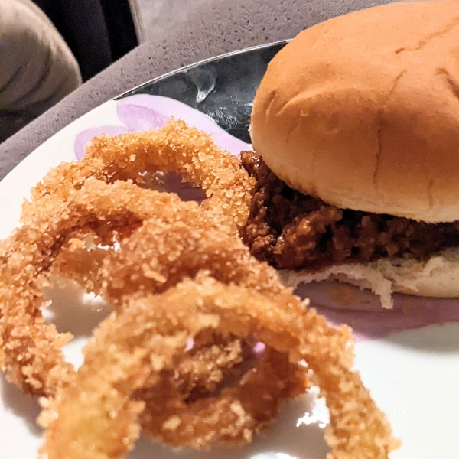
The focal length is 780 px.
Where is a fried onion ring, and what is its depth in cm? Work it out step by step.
Location: (157, 158)
Edge pixels: (51, 170), (253, 179)
Span in pixels = √((253 - 51)² + (179 - 170)²) = 202 px
True span ≈ 6.2 cm
Depth = focal length × true span / span in pixels = 780 × 6.2 / 202 = 23.9 cm
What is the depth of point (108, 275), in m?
0.193
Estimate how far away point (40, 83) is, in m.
0.325
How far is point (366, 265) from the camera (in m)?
0.216
